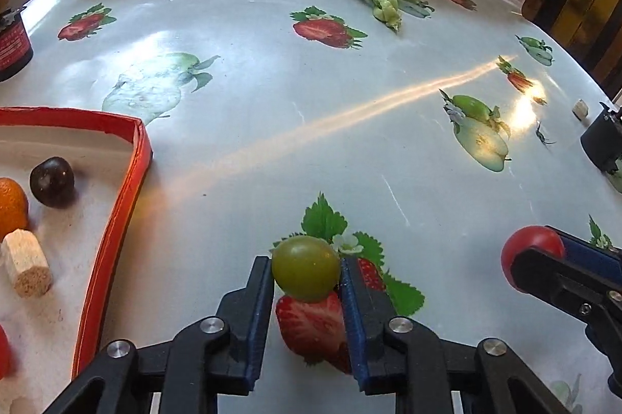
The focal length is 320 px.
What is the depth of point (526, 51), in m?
0.405
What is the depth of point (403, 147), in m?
0.208
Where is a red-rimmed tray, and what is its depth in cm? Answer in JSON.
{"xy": [64, 129], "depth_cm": 15.3}
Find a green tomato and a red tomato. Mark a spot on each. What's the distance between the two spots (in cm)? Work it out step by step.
Green tomato: at (305, 263), depth ≈ 11.2 cm
Red tomato: at (543, 237), depth ≈ 10.8 cm
Difference across the image ≈ 10.5 cm
Depth difference = 11.2 - 10.8 = 0.4 cm
Straight-line distance = sqrt(difference across the image^2 + depth difference^2) = sqrt(10.5^2 + 0.4^2) = 10.5 cm
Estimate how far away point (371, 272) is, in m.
0.154
